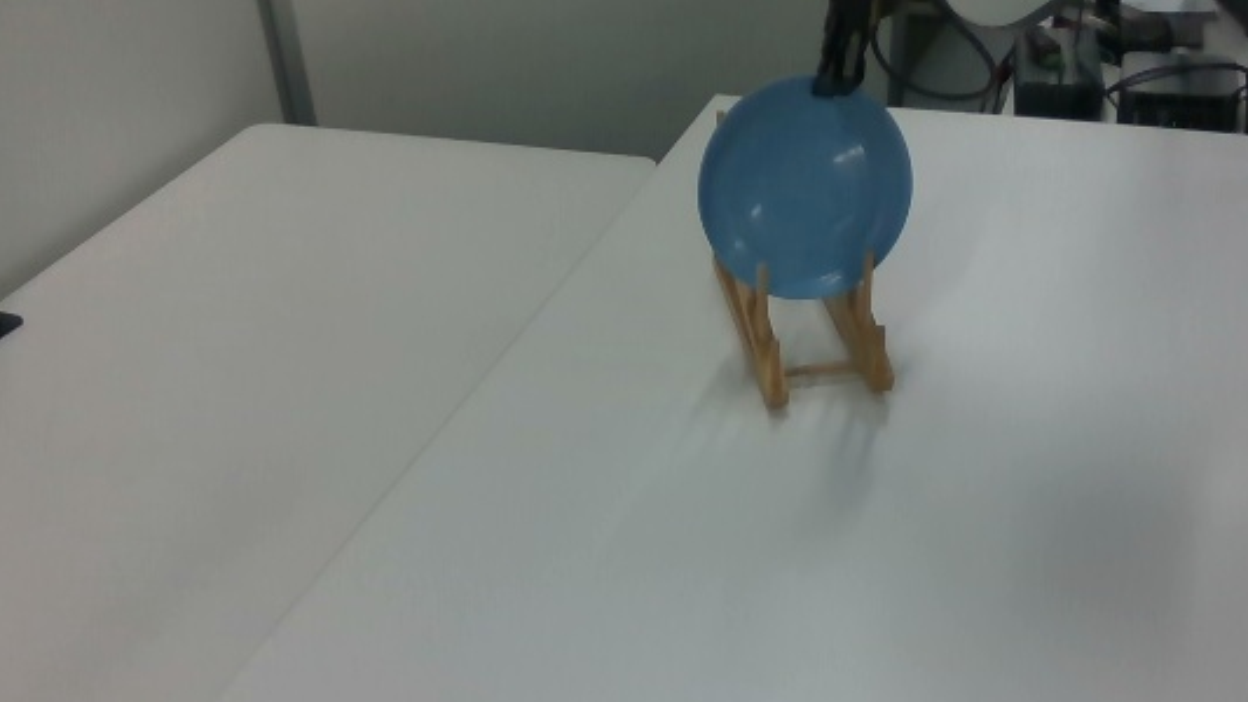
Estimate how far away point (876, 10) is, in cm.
115.6
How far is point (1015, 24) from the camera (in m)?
1.00
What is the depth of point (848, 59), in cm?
118.7
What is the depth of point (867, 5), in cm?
115.1
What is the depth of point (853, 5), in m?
1.16
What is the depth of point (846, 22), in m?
1.18
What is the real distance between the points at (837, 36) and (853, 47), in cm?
3.2
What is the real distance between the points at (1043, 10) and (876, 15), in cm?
20.2
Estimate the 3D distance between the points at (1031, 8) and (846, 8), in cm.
21.4
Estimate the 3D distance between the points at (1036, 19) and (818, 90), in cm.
30.8
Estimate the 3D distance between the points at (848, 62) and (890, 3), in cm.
5.8
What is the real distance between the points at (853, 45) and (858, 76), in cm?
2.5
